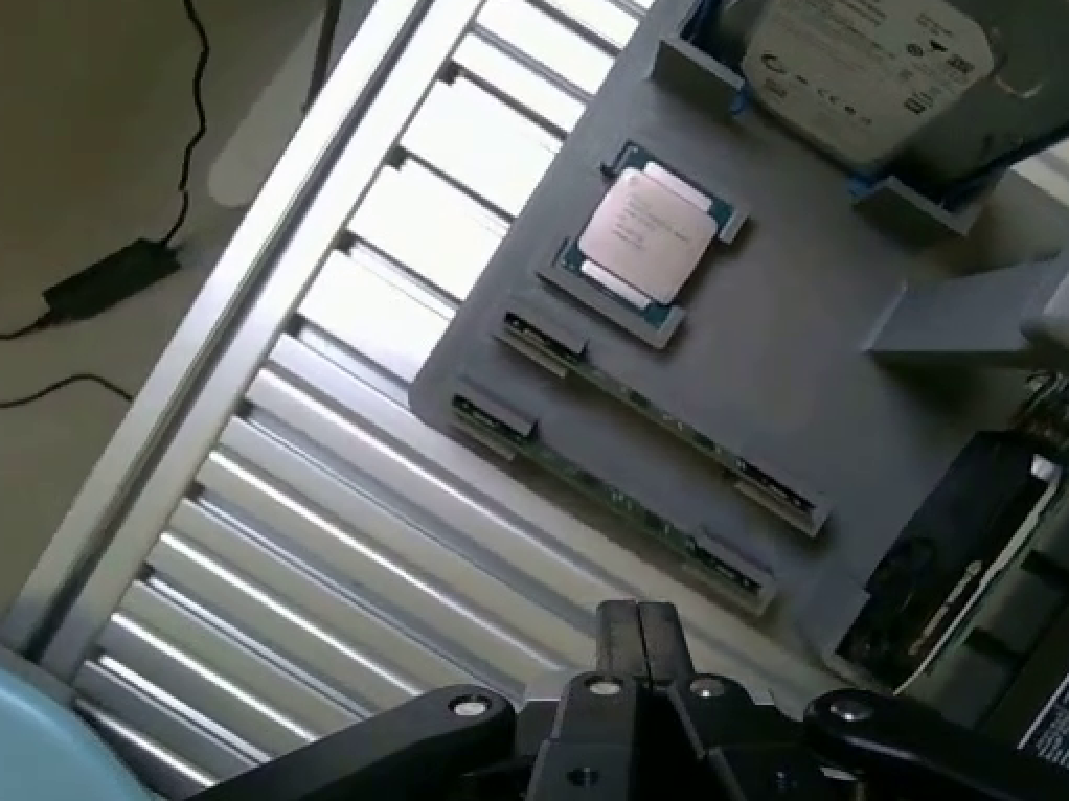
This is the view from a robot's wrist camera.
[INFO] required jaw opening for the processor chip at <645, 239>: 4 centimeters.
[INFO] estimated depth of the processor chip at <645, 239>: 31 centimeters.
